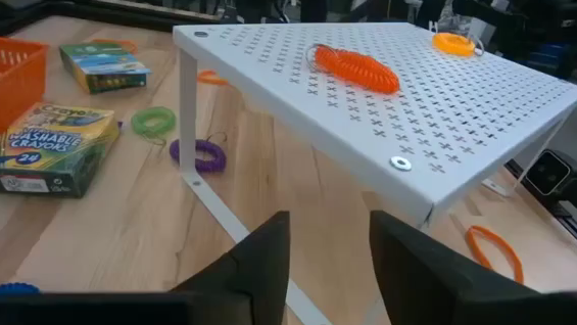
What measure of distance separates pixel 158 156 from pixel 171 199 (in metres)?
0.065

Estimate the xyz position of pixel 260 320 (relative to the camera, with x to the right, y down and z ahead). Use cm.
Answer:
(-0.5, 3.0, 6.4)

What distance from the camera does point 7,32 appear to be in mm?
522

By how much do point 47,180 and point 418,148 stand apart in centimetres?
27.3

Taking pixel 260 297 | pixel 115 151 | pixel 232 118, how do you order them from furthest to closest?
pixel 232 118
pixel 115 151
pixel 260 297

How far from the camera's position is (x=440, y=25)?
2.386ft

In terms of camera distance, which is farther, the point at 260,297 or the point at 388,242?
the point at 388,242

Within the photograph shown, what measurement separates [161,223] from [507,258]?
310 mm

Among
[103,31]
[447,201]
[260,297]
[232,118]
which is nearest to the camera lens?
[260,297]

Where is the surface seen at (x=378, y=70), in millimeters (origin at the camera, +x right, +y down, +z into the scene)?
(58, -59, 210)

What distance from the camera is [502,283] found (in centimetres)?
5.9

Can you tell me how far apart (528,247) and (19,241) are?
0.435 meters

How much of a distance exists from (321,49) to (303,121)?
8.0 centimetres

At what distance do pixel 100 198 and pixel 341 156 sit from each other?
224mm

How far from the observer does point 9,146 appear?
0.891 feet

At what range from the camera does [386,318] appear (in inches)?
9.14

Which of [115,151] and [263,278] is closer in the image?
[263,278]

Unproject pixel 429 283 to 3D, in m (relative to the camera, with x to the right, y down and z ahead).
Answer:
(0.029, 0.025, 0.066)

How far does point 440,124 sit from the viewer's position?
7.56 inches

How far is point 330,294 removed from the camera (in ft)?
0.799

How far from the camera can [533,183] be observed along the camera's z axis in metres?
0.393

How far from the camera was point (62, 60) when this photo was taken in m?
0.459

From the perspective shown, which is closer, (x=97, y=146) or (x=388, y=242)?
(x=388, y=242)
